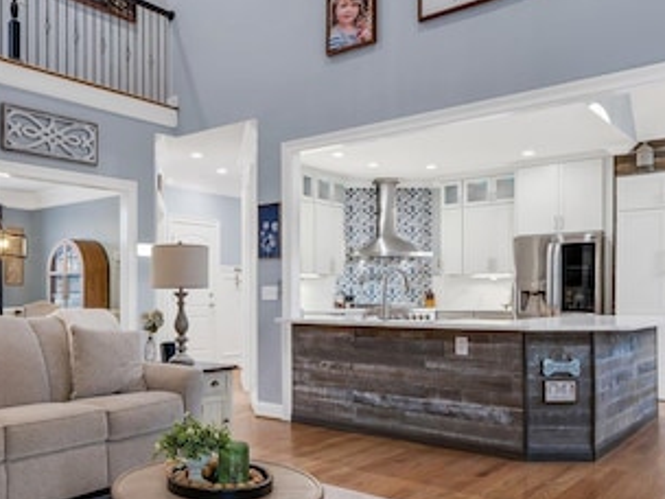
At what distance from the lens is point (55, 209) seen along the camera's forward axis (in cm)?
953

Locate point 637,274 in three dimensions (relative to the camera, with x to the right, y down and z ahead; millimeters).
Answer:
(2958, 297, 7320)

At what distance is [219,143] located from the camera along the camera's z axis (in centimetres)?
664

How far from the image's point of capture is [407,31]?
5346 millimetres

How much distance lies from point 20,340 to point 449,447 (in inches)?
118

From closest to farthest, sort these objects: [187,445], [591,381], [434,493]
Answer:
[187,445], [434,493], [591,381]

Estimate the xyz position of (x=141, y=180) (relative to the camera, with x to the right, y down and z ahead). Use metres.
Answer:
(-1.82, -0.65, 6.01)

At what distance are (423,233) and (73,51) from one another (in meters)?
4.80

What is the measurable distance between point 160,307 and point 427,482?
12.8 ft

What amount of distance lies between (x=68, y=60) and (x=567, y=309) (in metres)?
6.02

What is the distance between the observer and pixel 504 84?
495cm

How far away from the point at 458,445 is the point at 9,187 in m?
7.35

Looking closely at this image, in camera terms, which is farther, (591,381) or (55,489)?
(591,381)

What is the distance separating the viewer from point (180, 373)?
354cm

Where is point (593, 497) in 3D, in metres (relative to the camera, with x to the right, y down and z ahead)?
(1.34, 1.33, 3.69)

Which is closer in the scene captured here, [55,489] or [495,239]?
[55,489]

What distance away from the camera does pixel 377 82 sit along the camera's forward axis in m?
5.46

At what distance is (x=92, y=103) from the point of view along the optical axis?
5589mm

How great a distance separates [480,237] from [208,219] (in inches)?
145

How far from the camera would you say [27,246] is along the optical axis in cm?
957

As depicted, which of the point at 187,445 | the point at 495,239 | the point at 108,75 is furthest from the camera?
the point at 495,239

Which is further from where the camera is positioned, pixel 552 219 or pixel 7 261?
pixel 7 261

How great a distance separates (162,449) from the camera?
2.00 m
